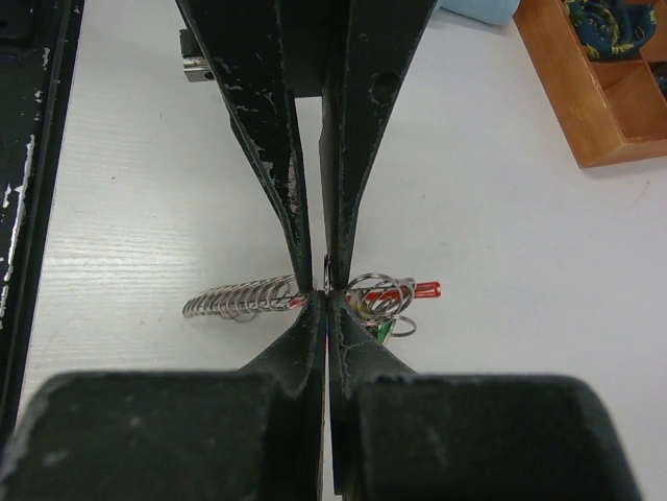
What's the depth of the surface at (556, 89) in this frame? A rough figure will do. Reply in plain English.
It's 42 cm away.
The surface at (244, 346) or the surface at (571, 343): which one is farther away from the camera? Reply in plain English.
The surface at (571, 343) is further away.
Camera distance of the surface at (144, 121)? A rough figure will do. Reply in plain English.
Around 29 cm.
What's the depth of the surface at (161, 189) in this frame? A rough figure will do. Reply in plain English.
28 cm.
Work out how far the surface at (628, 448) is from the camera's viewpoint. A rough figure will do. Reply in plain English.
About 33 cm from the camera.
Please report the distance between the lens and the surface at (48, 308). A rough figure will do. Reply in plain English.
The surface at (48, 308) sits about 24 cm away.
